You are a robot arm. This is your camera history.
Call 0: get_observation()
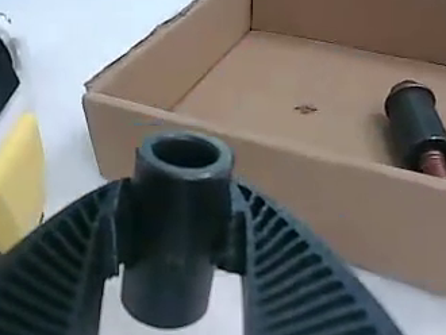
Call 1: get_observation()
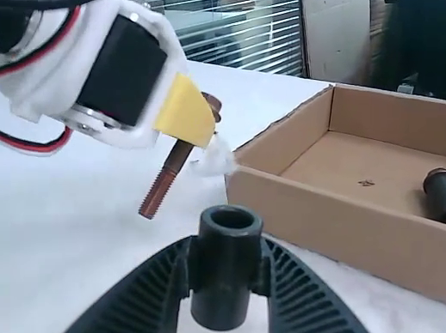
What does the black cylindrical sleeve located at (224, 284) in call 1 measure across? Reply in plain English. 20 mm
